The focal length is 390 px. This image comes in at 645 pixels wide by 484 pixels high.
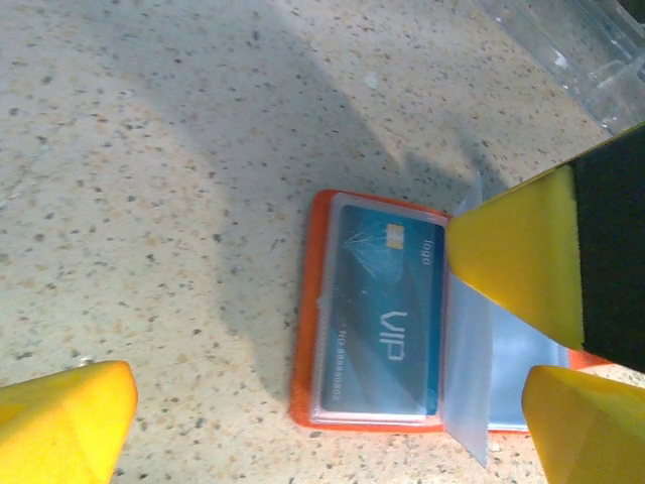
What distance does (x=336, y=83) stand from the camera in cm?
20.2

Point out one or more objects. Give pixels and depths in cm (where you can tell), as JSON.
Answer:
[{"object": "clear sleeve page", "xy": [466, 353]}, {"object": "teal credit card", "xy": [383, 313], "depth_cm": 16.7}]

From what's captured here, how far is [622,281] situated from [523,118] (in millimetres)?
197

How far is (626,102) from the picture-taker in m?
0.26

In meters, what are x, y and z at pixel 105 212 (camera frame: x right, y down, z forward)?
(-0.089, -0.012, 0.160)

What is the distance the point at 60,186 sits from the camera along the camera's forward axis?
0.515 ft

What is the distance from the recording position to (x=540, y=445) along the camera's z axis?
87 mm

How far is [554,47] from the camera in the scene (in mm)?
253

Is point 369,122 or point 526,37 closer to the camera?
point 369,122

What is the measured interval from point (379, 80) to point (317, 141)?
0.05 m

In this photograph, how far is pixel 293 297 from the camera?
0.571ft

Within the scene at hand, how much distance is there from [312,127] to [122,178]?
90 millimetres

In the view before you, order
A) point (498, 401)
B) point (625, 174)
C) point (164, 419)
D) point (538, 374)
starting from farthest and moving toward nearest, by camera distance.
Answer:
point (498, 401), point (164, 419), point (538, 374), point (625, 174)

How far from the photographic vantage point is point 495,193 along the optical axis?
0.22 metres

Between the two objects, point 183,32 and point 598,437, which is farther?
point 183,32

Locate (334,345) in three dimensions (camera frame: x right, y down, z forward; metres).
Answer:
(0.005, 0.042, 0.160)

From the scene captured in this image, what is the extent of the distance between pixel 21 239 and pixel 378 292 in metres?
0.14

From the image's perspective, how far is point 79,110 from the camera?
0.541 feet
